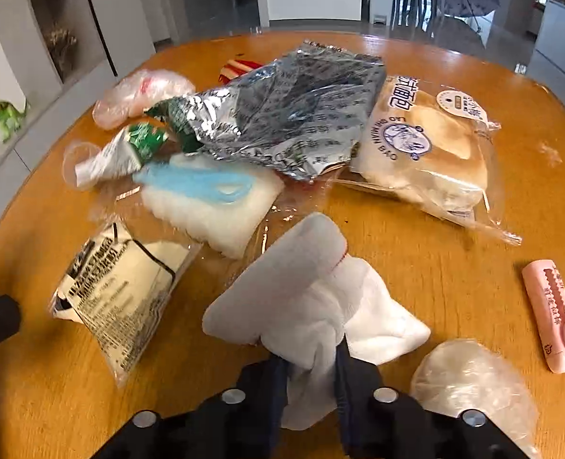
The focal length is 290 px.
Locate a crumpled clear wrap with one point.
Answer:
(472,385)

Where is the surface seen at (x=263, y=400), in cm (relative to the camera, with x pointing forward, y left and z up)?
(7.3, 0.6, -4.8)

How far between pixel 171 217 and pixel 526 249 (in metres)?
0.21

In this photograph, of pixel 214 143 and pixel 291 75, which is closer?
pixel 214 143

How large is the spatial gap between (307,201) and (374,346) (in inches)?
3.73

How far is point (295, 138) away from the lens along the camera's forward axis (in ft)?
0.47

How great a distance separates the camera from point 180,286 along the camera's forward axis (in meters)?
0.15

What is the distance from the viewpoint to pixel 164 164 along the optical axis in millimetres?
167

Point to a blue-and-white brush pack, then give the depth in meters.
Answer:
(210,199), 0.137 meters

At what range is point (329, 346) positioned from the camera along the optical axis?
9.0cm

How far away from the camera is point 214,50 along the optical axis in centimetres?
39.5

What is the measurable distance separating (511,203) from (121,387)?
0.872ft

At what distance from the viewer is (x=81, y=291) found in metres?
0.12

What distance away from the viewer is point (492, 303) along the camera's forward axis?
120 millimetres

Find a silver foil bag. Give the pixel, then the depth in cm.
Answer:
(282, 114), 15.5 cm

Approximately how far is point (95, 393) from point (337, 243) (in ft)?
0.47

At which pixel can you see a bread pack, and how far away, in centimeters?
[434, 157], 13.0 centimeters

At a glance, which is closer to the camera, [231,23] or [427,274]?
[427,274]

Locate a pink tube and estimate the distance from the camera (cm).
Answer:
[551, 314], 10.0 cm

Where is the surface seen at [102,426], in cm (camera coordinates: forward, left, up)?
(10.2, 9.5, -9.4)

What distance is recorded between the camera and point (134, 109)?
26.1 centimetres

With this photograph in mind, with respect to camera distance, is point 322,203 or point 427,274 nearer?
point 427,274
